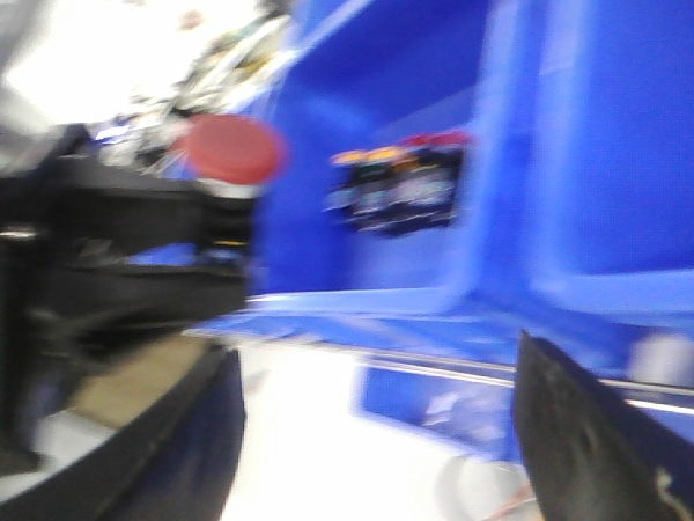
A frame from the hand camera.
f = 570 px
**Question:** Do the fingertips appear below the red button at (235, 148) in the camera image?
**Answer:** Yes.

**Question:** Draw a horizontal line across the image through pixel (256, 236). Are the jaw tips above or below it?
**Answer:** In the image, the jaw tips are below pixel (256, 236).

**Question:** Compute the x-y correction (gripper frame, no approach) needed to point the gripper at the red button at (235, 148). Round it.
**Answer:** Move 5 centimeters left and 3 centimeters up.

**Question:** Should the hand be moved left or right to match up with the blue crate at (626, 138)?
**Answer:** Confirmed: right.

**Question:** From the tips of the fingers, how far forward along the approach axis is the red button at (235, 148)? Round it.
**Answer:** Something like 10 centimeters.

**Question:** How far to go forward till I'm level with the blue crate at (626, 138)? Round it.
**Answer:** 19 centimeters ahead.

